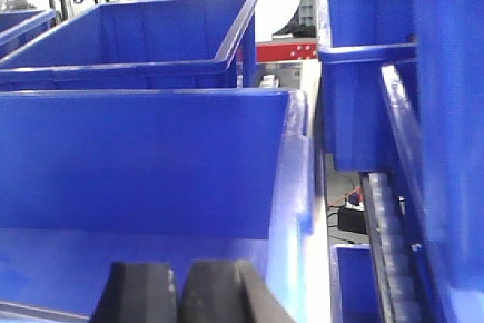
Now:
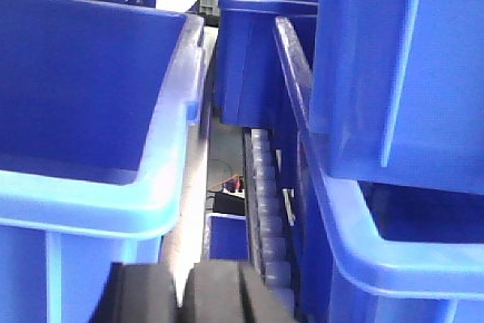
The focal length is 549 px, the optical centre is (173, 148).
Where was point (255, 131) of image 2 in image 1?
[373, 175]
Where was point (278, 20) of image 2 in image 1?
[383, 70]
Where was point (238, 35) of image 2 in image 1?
[343, 87]
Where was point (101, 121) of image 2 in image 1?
[217, 197]
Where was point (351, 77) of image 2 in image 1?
[462, 197]
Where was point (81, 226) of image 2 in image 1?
out of view
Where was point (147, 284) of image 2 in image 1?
on the gripper
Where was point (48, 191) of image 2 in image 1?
out of view
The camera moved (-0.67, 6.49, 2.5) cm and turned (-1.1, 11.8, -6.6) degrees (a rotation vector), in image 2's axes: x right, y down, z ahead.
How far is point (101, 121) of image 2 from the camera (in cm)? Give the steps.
Match in image 1: (217, 197)
Lens distortion: small
Without the rotation = (217, 197) rotated by (1.1, -11.8, 6.6) degrees = (98, 185)
Shift in y = 185 - 121 = 64 px
Pixels from centre = 185 - 148 = 37 px
Depth = (focal length · move down - pixels from centre · move ahead) / shift = (549 · 6.49 - 37 · 2.5) / 64 = (3563.01 - 92.5) / 64 = 3470.51 / 64 = 54.2 cm
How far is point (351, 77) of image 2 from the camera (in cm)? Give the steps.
Match in image 1: (462, 197)
Lens distortion: small
Without the rotation = (462, 197) rotated by (1.1, -11.8, 6.6) degrees = (324, 207)
Shift in y = 207 - 77 = 130 px
Pixels from centre = 207 - 148 = 59 px
Depth = (focal length · move down - pixels from centre · move ahead) / shift = (549 · 6.49 - 59 · 2.5) / 130 = (3563.01 - 147.5) / 130 = 3415.51 / 130 = 26.3 cm
